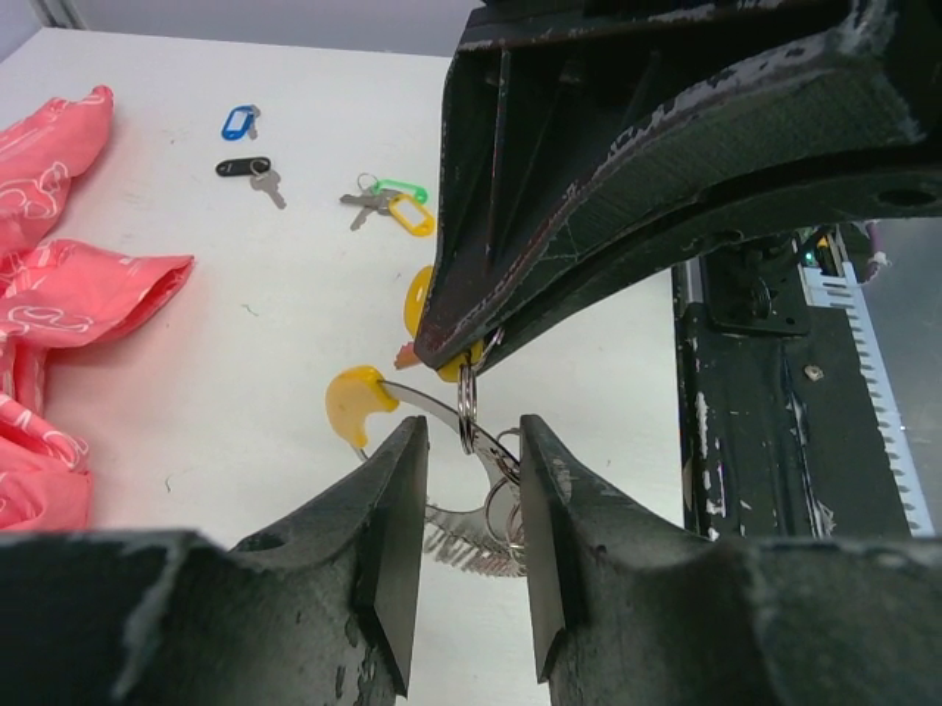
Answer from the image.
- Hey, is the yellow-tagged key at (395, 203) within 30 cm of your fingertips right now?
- No
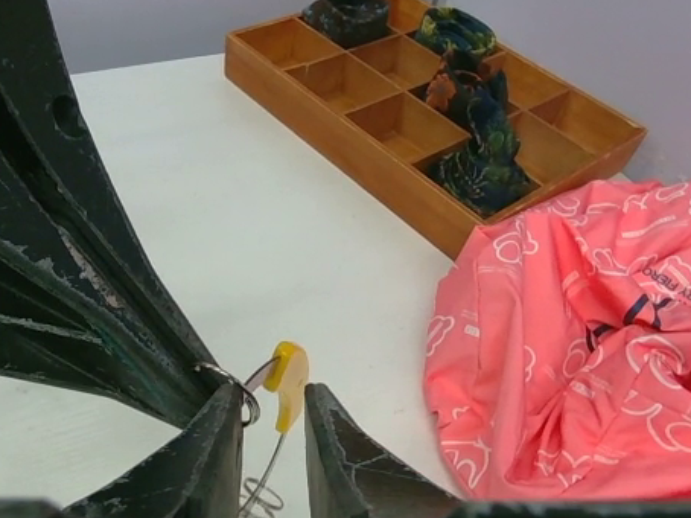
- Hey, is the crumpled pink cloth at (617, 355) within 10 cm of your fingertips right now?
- No
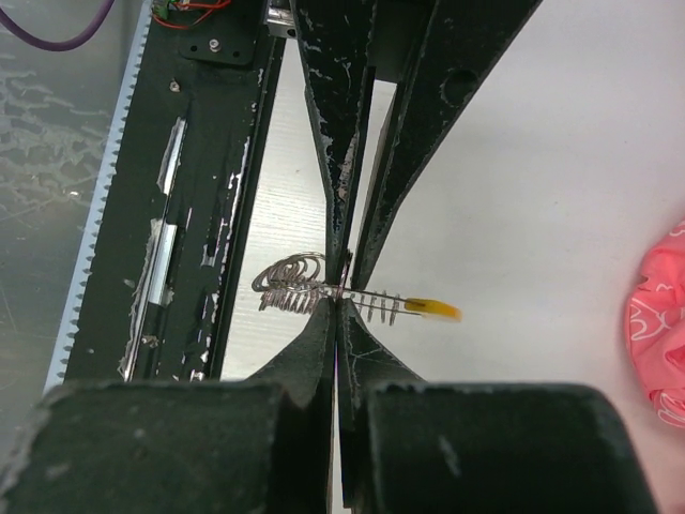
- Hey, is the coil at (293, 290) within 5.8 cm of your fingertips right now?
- Yes
